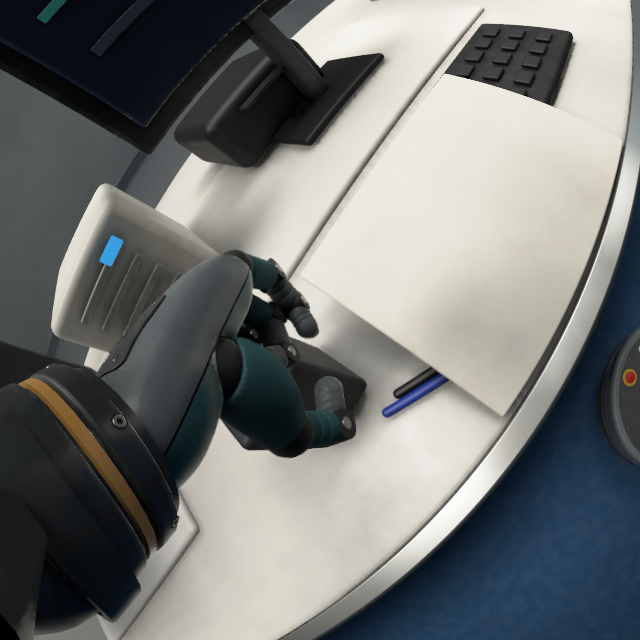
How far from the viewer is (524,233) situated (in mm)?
254

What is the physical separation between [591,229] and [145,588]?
0.962 m

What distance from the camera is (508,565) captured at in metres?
0.717

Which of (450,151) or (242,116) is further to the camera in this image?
(242,116)

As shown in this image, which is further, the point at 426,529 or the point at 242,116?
the point at 242,116

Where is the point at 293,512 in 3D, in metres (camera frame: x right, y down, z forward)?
(-0.032, 0.234, 0.333)

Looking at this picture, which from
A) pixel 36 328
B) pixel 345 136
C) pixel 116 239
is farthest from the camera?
pixel 36 328

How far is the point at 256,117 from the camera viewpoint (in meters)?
0.520

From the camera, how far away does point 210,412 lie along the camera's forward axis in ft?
0.270

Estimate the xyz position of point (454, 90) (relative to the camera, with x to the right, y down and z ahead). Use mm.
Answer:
(177, -303, 313)

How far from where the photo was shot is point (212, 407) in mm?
83

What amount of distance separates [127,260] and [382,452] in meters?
0.417

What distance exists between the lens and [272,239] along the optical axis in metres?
0.485

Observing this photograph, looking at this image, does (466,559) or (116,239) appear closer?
(116,239)

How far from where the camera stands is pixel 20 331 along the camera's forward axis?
1.820 metres

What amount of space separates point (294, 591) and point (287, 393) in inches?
14.43

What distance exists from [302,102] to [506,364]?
621 millimetres

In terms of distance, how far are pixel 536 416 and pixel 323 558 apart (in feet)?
0.900

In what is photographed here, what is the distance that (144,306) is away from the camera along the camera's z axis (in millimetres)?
441

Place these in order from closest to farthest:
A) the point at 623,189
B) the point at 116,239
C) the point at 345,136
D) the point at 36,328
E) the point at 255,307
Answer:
the point at 255,307
the point at 623,189
the point at 116,239
the point at 345,136
the point at 36,328

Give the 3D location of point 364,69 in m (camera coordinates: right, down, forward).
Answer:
(0.087, -0.490, 0.478)

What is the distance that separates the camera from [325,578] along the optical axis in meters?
0.280

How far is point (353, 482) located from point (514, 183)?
360 millimetres
